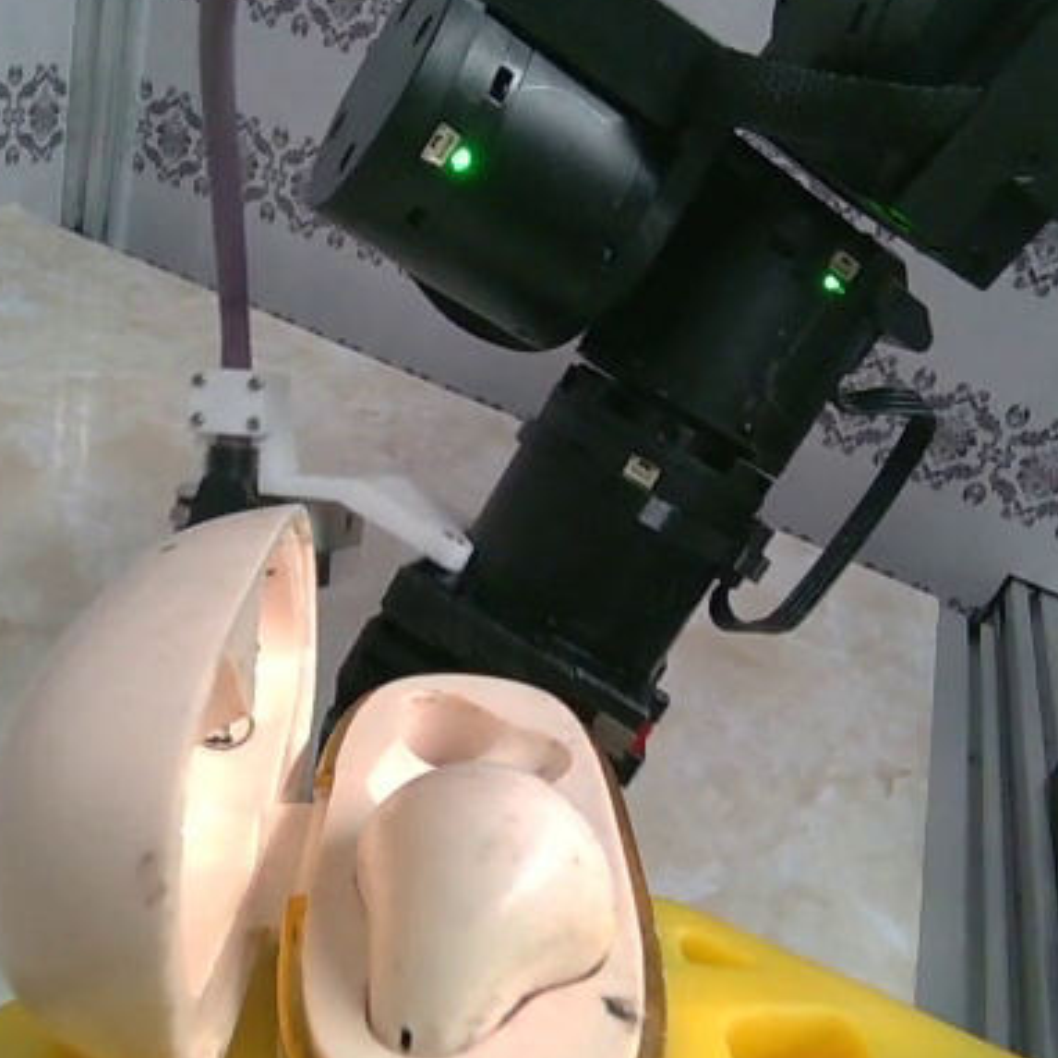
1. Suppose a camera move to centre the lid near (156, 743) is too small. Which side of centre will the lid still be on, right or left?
left
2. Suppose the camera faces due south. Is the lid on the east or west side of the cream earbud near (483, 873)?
east
